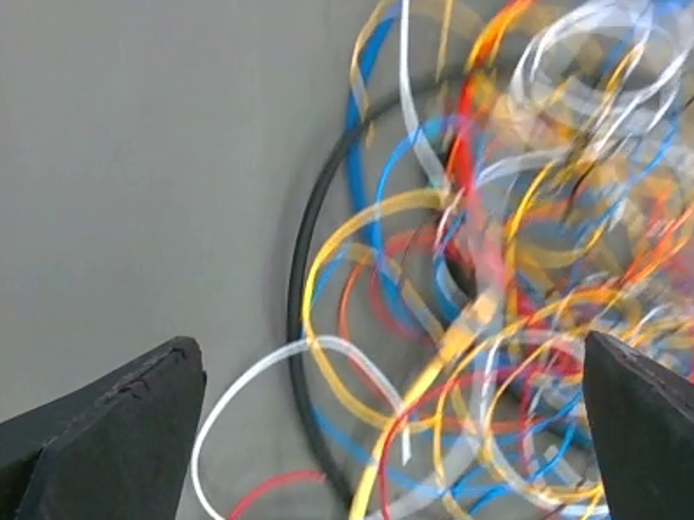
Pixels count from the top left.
In the comparison between the spot at pixel 407,184 and the spot at pixel 2,412, the closer to the camera is the spot at pixel 2,412.
The camera depth at the spot at pixel 465,382 is 30.6 centimeters.
A straight line from the spot at pixel 212,394 to the spot at pixel 2,412 would be 7.8 centimeters long.
